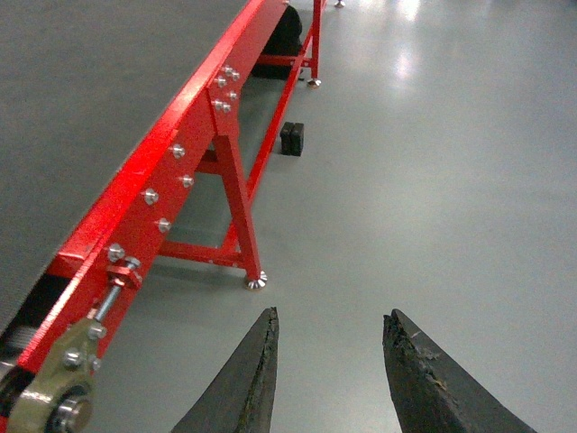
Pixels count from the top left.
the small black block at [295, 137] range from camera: 1.630 meters
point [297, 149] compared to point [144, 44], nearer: point [144, 44]
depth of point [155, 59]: 0.638 meters
